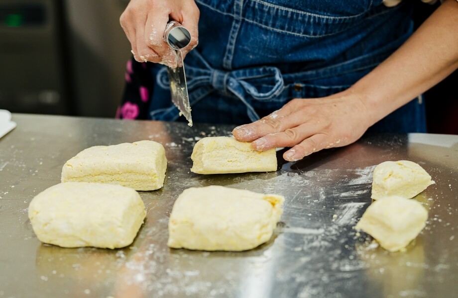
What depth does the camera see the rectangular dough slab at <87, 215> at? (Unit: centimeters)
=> 71.7 centimeters.
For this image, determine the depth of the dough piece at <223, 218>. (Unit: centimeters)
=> 70.4 centimeters.
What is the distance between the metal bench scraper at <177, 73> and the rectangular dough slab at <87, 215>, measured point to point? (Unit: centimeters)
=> 24.9 centimeters.
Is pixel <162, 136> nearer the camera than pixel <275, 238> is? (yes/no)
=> No.
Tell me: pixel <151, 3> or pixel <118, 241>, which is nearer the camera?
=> Pixel <118, 241>.
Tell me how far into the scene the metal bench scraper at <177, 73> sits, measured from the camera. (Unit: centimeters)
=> 89.2 centimeters.
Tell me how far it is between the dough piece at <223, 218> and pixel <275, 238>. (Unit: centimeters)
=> 6.1 centimeters.
